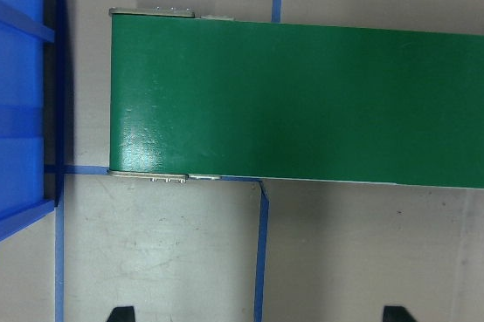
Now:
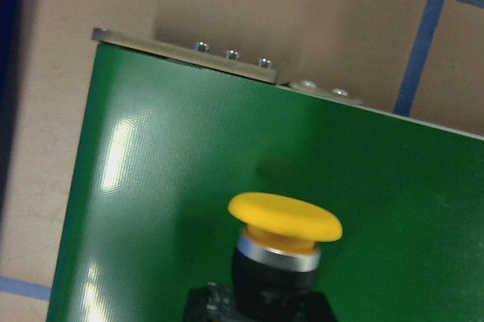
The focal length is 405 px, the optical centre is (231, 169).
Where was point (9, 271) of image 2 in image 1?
[82, 161]
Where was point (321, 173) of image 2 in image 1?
[224, 54]
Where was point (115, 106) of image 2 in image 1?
[125, 41]
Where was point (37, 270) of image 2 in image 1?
[97, 157]
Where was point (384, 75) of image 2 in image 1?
[261, 14]
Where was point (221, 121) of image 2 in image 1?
[173, 39]
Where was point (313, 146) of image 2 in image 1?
[217, 42]
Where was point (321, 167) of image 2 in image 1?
[223, 52]
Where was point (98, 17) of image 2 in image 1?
[108, 13]
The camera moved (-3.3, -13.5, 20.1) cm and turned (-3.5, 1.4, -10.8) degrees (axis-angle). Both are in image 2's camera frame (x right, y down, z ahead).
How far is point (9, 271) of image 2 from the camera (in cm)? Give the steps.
In image 1: (82, 161)
Lens distortion: small
Without the rotation = (82, 161) rotated by (3.5, -1.4, 10.8) degrees = (76, 107)
Shift in y = 107 - 271 = -164 px
Pixels from centre = 107 - 169 = -62 px
Depth = (focal length * move down - pixels from centre * move ahead) / shift = (405 * (-13.5) - (-62) * 20.1) / (-164) = (-5467.5 - (-1246.2)) / (-164) = -4221.3 / (-164) = 25.7 cm
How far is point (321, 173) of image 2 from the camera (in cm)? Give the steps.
In image 1: (224, 54)
Lens distortion: small
Without the rotation = (224, 54) rotated by (3.5, -1.4, 10.8) degrees = (238, 27)
Shift in y = 27 - 173 = -146 px
Pixels from centre = 27 - 169 = -142 px
Depth = (focal length * move down - pixels from centre * move ahead) / shift = (405 * (-13.5) - (-142) * 20.1) / (-146) = (-5467.5 - (-2854.2)) / (-146) = -2613.3 / (-146) = 17.9 cm
